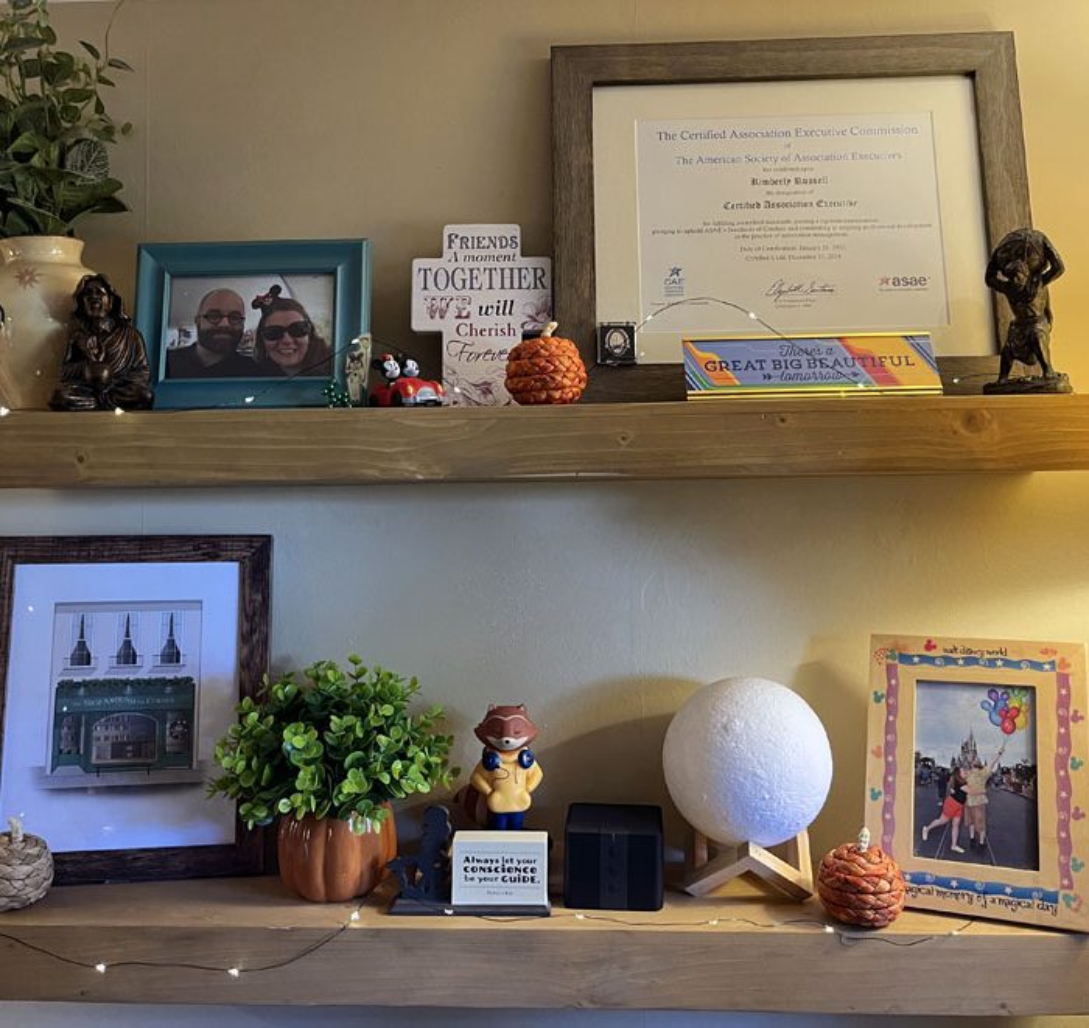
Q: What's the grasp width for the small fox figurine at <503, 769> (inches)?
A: 2.3 in.
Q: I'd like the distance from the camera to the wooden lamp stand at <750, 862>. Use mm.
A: 1072 mm.
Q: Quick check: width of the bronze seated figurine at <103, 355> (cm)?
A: 7.2 cm.
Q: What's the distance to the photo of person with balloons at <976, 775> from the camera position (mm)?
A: 1095 mm.
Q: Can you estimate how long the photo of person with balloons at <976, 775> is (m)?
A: 0.150 m.
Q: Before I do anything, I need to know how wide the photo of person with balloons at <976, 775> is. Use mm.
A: 101 mm.
